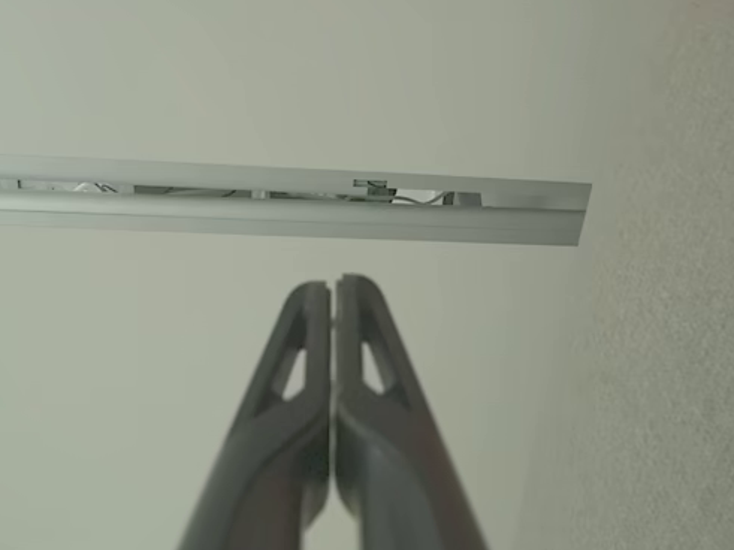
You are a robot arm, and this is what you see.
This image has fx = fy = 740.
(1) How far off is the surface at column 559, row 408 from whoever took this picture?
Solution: 44.7 centimetres
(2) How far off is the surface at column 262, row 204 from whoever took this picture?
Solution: 75.3 centimetres
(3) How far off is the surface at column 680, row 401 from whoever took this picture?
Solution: 29.4 centimetres
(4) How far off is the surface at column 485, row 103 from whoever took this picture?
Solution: 70.6 centimetres
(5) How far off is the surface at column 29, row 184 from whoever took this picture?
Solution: 74.3 centimetres
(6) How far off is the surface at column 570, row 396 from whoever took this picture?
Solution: 43.1 centimetres
